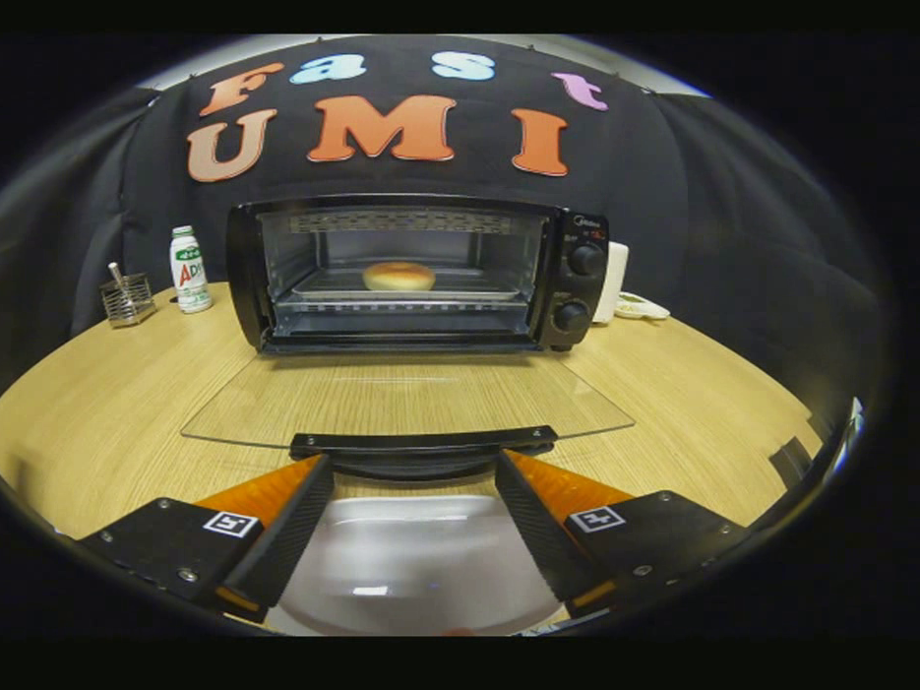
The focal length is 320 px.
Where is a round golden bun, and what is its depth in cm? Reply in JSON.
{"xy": [398, 276], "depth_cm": 32.3}
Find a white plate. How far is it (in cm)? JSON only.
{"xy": [414, 562], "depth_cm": 11.9}
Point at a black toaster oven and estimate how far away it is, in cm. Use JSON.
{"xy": [572, 277], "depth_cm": 28.0}
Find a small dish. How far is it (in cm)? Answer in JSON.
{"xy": [643, 306], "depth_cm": 52.4}
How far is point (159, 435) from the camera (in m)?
0.185
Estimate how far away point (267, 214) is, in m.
0.244
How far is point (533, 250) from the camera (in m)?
0.293
